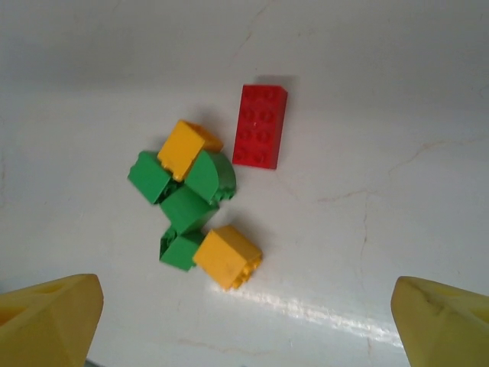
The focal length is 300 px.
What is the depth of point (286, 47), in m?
0.240
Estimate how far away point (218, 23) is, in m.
0.265
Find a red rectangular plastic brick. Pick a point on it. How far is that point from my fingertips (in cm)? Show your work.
Where the fingertips would meet: pixel (247, 291), depth: about 9.4 cm
Red rectangular plastic brick: pixel (260, 126), depth: about 22.9 cm
Ahead = object depth - fingertip depth = 22.9 - 9.4 = 13.5 cm
Right of the fingertips: about 1.2 cm
Down from the fingertips: about -7.7 cm
Total distance = sqrt(ahead^2 + right^2 + down^2) = sqrt(13.5^2 + 1.2^2 + (-7.7)^2) = 15.6 cm
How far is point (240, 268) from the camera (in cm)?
22.4
